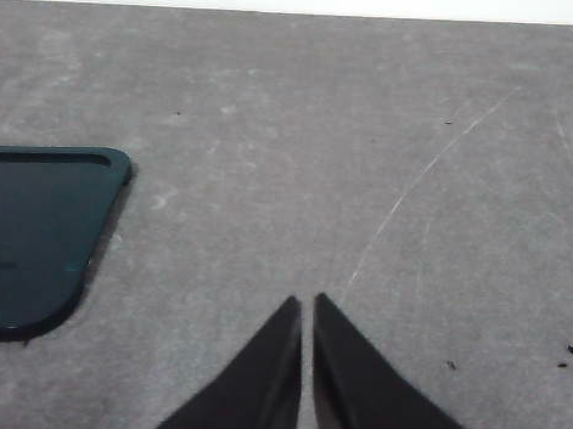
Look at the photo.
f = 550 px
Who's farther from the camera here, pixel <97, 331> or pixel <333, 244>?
pixel <333, 244>
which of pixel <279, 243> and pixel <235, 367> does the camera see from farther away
pixel <279, 243>
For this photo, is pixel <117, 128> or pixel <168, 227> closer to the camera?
pixel <168, 227>
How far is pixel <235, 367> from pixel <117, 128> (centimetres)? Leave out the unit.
36.3
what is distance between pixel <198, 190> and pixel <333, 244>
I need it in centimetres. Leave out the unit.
10.0
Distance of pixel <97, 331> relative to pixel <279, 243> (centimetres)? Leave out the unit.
10.7
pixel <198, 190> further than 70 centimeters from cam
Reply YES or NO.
NO
